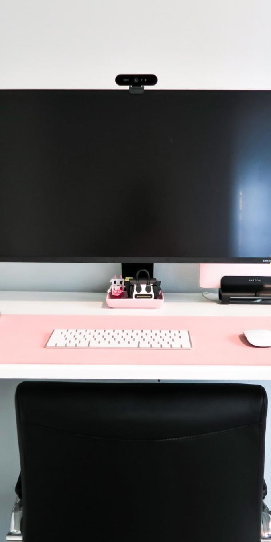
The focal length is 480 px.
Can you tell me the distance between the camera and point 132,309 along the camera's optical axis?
1.29 meters

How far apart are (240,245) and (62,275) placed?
572mm

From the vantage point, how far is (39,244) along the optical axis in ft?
4.31

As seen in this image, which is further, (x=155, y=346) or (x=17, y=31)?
(x=17, y=31)

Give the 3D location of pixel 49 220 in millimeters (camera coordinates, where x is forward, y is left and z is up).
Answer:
(1309, 235, 137)

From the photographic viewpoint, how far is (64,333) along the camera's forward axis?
41.5 inches

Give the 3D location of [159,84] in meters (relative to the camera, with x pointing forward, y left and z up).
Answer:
(1.46, -0.07, 0.56)

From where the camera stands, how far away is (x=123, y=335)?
1045mm

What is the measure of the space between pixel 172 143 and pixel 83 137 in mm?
238

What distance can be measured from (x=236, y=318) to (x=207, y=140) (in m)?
0.48

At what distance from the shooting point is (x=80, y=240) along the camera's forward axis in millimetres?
1313

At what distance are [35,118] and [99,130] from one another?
174 millimetres

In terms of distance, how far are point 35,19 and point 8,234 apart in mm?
670

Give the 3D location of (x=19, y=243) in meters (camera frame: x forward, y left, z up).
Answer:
(1.32, 0.32, 0.08)

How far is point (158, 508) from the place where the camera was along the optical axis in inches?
28.3

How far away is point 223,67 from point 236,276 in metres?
0.63

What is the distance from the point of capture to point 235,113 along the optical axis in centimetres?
127

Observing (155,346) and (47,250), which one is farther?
(47,250)

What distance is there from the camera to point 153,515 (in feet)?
2.37

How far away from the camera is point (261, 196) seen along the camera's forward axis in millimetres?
1302

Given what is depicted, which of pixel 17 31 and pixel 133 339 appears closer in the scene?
pixel 133 339
